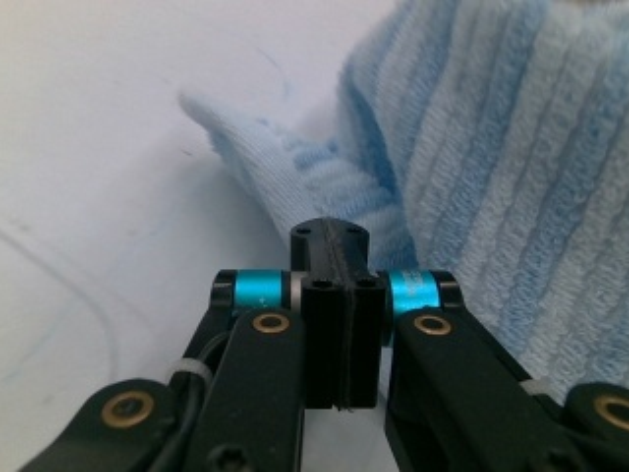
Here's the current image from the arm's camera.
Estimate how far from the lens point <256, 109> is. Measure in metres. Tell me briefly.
The distance from the camera to point <256, 109> is 0.17 metres.
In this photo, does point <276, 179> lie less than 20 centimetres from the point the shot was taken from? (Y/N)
Y.
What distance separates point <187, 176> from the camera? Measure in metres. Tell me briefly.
Point <187, 176> is at a depth of 0.15 metres.
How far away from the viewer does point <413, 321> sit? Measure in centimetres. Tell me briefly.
In camera coordinates, point <413, 321> has a depth of 7 centimetres.
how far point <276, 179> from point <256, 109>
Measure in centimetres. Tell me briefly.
distance from point <276, 179> to point <256, 109> is roughly 7 centimetres
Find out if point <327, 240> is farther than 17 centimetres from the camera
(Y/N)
N.
